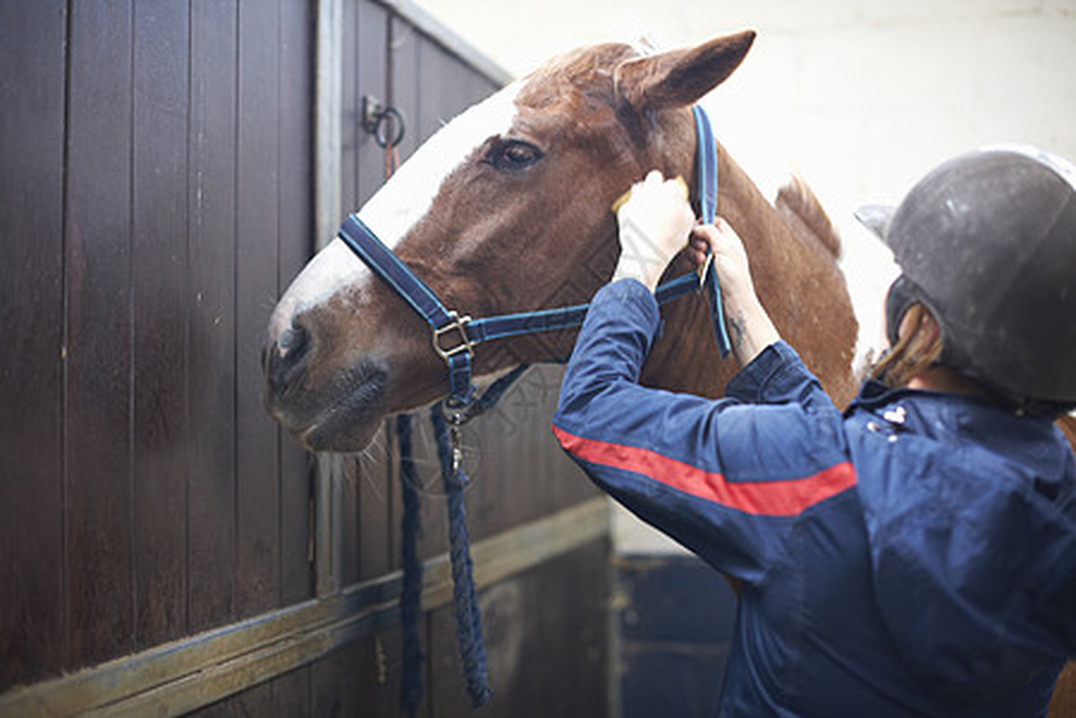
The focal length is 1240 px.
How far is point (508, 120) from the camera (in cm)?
156.9
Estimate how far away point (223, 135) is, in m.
1.674
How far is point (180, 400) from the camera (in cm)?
158.9
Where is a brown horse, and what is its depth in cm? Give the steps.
Location: (543, 245)
Edges: (271, 331), (807, 192)
Apparent span = √((807 − 271)² + (331 − 192)²) = 554 px
Actual span ≈ 70.4 cm
Depth = focal length × actual span / apparent span = 1240 × 70.4 / 554 = 157.6 cm
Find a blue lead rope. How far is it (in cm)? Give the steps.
Location: (462, 566)
Edges: (438, 408), (479, 704)
Apparent span = √((479 − 438)² + (704 − 408)²) = 299 px
Actual span ≈ 43.0 cm
Depth = focal length × actual span / apparent span = 1240 × 43.0 / 299 = 178.3 cm
